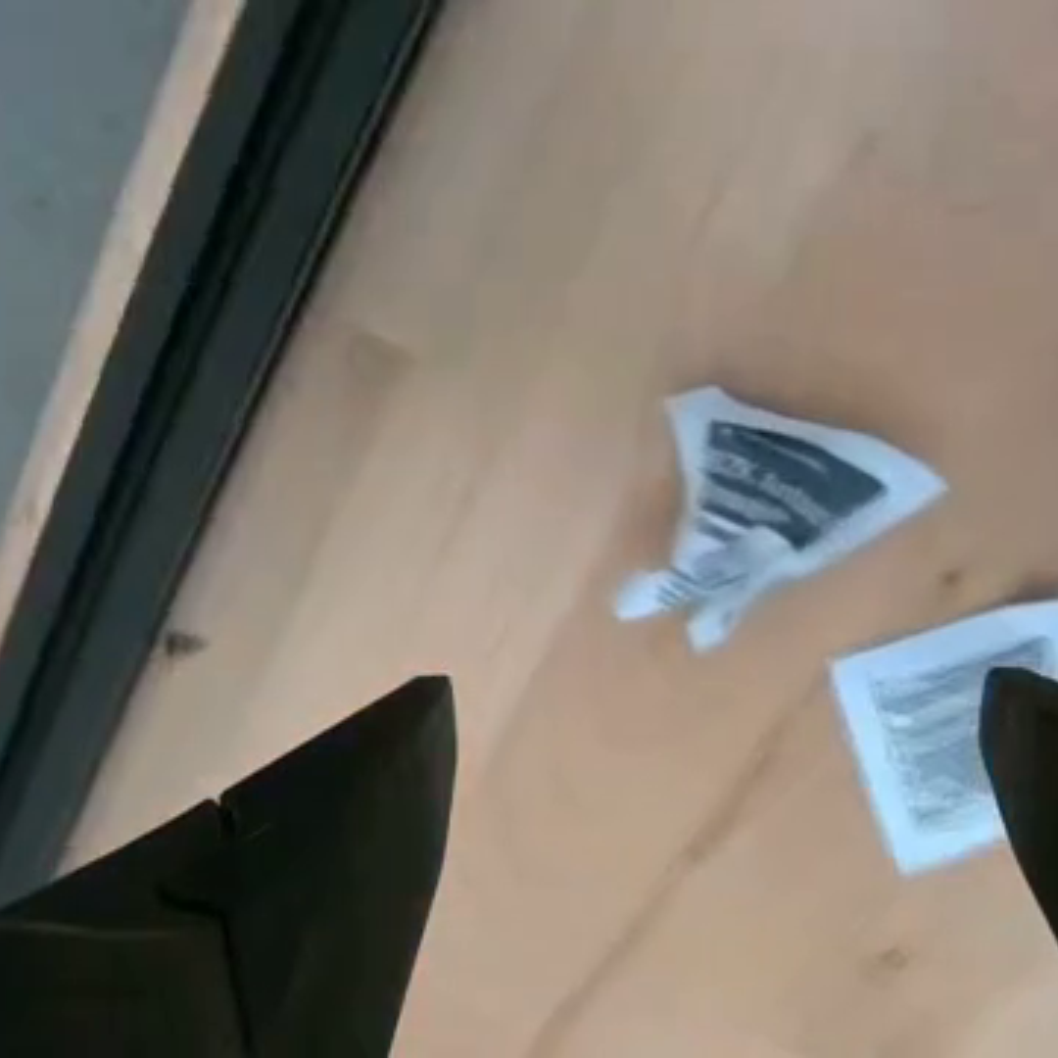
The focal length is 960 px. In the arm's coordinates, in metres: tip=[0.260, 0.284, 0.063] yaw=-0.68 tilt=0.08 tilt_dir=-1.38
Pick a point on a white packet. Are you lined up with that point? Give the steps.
White packet: at (797, 486)
Where the gripper would land: (662, 509)
Error right in the picture ≈ 0.022 m
Error up in the picture ≈ 0.006 m
Picture right, in the arm's axes = (cos(yaw), sin(yaw)) = (cos(-0.68), sin(-0.68)) = (0.778, -0.629)
Picture up, in the arm's axes = (-sin(yaw), cos(yaw)) = (0.629, 0.778)
Move = error right · picture right + error up · picture up = 0.022 · (0.778, -0.629) + 0.006 · (0.629, 0.778) = (0.021, -0.009) m
Target = tip + move = (0.260, 0.284) + (0.021, -0.009) = (0.281, 0.275) m
Length of the move = √(0.021² + (-0.009)²) = 0.023 m
Lined up (within 0.02 m)? 0.023 ≥ 0.02, so no
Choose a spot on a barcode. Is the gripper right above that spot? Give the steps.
Barcode: at (927, 703)
Where the gripper would land: (662, 509)
Error right in the picture ≈ 0.052 m
Error up in the picture ≈ -0.042 m
Picture right, in the arm's axes = (cos(yaw), sin(yaw)) = (cos(-0.68), sin(-0.68)) = (0.778, -0.629)
Picture up, in the arm's axes = (-sin(yaw), cos(yaw)) = (0.629, 0.778)
Move = error right · picture right + error up · picture up = 0.052 · (0.778, -0.629) + (-0.042) · (0.629, 0.778) = (0.014, -0.065) m
Target = tip + move = (0.260, 0.284) + (0.014, -0.065) = (0.274, 0.219) m
Length of the move = √(0.014² + (-0.065)²) = 0.066 m
Lined up (within 0.02 m)? 0.066 ≥ 0.02, so no
